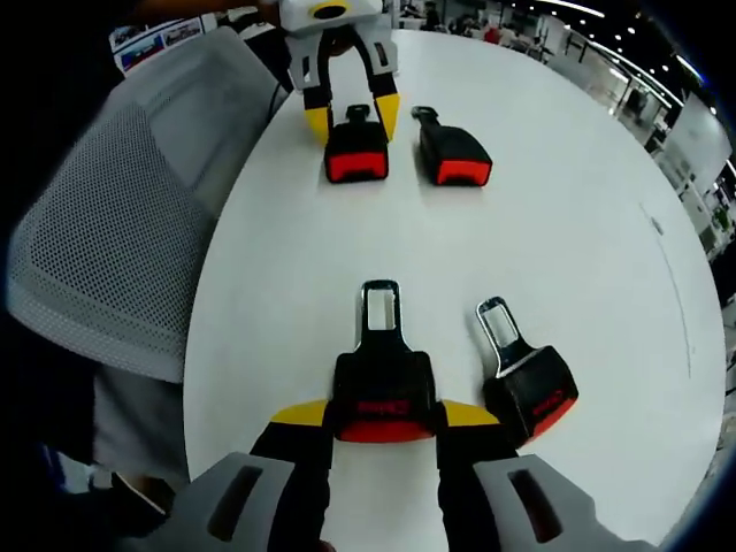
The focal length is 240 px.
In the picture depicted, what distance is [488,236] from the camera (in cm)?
17.3

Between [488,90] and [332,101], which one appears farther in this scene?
[488,90]

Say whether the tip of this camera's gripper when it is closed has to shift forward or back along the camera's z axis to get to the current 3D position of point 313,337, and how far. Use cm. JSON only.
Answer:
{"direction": "forward", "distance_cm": 2.0}

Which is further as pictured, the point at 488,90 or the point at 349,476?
the point at 488,90

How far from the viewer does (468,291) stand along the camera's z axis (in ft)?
0.510

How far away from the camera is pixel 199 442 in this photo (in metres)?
0.113

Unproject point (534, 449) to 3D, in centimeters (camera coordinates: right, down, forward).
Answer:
(10.6, 10.9, 11.0)

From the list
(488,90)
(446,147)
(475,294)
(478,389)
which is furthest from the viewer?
(488,90)

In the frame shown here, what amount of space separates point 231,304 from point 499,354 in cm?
18.2

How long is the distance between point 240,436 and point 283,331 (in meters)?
0.079

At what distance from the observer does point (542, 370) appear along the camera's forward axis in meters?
0.109

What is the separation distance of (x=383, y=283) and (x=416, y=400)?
76 millimetres

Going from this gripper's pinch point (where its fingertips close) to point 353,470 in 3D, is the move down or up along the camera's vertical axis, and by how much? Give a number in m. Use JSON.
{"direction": "down", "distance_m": 0.047}

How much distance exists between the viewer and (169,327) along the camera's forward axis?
0.142 m

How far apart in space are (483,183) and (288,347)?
20.0 cm

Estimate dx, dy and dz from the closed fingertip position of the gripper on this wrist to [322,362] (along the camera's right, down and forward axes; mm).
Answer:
(-36, -15, 14)

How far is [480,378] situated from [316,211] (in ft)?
0.558

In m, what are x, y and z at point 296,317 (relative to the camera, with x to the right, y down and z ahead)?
(-0.051, 0.021, 0.151)

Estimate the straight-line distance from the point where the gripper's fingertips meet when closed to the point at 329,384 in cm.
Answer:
3.3

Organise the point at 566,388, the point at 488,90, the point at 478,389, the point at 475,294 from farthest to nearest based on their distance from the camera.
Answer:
the point at 488,90, the point at 475,294, the point at 478,389, the point at 566,388

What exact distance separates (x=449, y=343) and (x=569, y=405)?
8.9cm

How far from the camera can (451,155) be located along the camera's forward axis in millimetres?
170

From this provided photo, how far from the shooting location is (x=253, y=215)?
0.615 feet

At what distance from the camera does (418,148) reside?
0.714 feet

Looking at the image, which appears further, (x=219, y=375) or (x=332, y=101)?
(x=332, y=101)

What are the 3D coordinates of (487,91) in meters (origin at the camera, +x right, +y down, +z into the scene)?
(0.205, -0.358, 0.310)

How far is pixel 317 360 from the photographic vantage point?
14.0 cm
